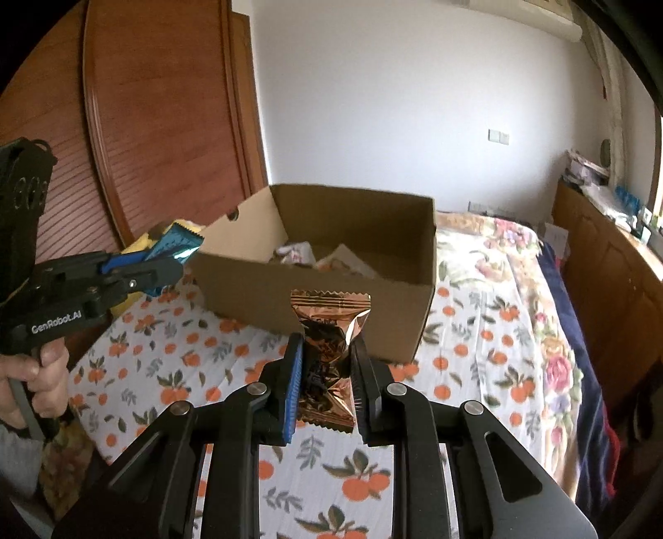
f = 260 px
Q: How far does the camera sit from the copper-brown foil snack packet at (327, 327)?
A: I'd estimate 0.108m.
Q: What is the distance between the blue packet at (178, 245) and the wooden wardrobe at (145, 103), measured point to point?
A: 0.857m
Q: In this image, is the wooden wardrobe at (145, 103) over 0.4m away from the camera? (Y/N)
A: Y.
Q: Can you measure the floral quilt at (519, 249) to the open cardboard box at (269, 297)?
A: 1.104m
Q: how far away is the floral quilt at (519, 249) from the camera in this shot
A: Roughly 0.884m.
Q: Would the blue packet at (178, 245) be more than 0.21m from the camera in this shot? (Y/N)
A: N.
